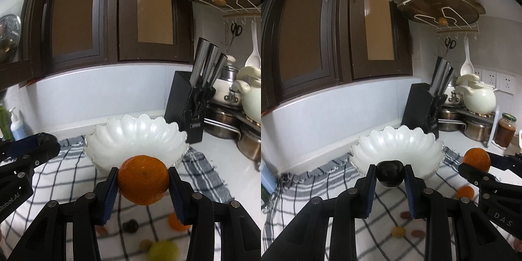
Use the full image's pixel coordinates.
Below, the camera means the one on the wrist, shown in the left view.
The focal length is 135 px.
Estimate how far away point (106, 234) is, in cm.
18.8
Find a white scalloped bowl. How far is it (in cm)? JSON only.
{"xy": [132, 137], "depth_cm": 45.7}
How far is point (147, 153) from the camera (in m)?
0.392
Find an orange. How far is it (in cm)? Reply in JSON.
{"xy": [143, 179], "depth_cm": 9.7}
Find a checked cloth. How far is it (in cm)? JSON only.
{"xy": [72, 180], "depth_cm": 30.1}
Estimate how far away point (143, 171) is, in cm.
10.1
